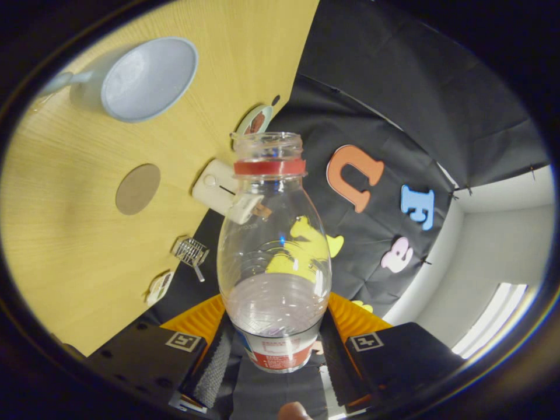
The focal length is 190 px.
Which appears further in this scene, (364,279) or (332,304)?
(364,279)

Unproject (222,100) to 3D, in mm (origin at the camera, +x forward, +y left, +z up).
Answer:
(331, 120, 269)

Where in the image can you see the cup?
(148, 79)

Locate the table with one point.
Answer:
(66, 233)

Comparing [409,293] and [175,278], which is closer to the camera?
[175,278]

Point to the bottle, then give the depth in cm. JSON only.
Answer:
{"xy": [273, 251], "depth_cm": 8.1}

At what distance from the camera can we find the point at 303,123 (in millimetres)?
857

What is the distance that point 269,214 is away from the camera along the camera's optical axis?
0.275 ft

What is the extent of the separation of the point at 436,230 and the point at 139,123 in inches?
67.62

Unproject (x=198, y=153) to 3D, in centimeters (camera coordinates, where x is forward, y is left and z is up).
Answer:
(39.1, 18.4, 15.0)

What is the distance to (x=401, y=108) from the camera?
753 millimetres

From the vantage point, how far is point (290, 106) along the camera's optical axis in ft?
2.813

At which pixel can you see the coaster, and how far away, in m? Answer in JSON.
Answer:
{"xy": [137, 188], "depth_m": 0.261}

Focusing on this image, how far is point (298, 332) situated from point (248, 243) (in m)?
0.065

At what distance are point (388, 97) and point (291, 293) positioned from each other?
114.1 centimetres

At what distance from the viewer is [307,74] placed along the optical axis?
2.629 ft

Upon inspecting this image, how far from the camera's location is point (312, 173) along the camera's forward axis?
88.4cm

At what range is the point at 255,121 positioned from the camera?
0.508 metres

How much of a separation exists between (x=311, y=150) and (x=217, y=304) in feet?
2.903

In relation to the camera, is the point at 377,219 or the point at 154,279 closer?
the point at 154,279

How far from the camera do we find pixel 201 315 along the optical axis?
0.296 feet
